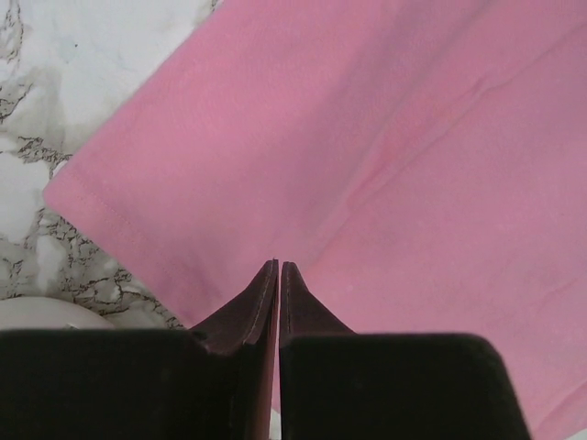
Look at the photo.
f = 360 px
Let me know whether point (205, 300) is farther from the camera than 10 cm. Yes.
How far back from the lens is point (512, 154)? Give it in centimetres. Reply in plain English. The distance from the camera to point (512, 154) is 18.1 cm.
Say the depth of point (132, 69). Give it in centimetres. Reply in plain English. The distance from the camera to point (132, 69) is 17.8 cm.
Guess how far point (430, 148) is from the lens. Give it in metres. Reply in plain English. Looking through the camera, point (430, 148) is about 0.183 m away.
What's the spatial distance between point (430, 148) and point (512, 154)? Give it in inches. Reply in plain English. The segment joining point (430, 148) and point (512, 154) has a length of 1.6 in.
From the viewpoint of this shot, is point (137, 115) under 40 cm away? Yes.
